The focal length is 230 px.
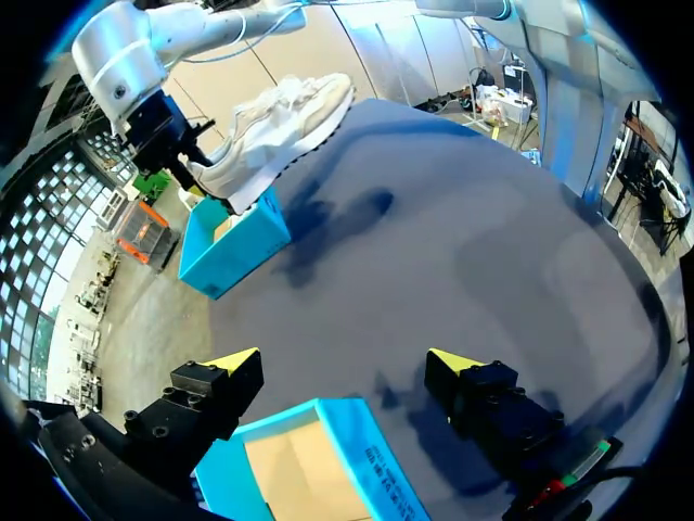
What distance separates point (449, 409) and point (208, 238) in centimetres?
88.3

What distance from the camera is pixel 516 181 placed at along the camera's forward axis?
0.396 metres

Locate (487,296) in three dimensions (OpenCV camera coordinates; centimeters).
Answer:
(23.5, 5.1, 32.4)

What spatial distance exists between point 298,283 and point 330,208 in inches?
8.49

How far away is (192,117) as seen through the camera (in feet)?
5.267

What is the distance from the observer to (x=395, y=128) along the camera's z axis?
2.243 feet

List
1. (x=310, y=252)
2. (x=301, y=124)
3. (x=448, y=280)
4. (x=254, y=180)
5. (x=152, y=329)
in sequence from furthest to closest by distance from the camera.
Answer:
(x=152, y=329)
(x=310, y=252)
(x=448, y=280)
(x=254, y=180)
(x=301, y=124)

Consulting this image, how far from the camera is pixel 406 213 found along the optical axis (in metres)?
0.478

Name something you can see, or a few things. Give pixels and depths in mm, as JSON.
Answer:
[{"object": "shoe", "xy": [282, 115], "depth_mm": 259}, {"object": "box", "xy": [326, 457], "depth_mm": 281}]

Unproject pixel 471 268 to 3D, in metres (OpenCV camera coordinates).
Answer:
(0.221, 0.005, 0.360)

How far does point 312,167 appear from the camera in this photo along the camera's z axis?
0.742 meters

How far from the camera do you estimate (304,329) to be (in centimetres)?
43.5

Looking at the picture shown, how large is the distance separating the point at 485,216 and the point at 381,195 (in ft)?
0.824

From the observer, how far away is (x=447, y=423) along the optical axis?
0.829ft

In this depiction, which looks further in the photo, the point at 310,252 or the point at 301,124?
the point at 310,252

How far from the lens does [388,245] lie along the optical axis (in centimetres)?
45.3

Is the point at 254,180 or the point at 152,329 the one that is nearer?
the point at 254,180

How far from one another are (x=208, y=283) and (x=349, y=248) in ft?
1.294
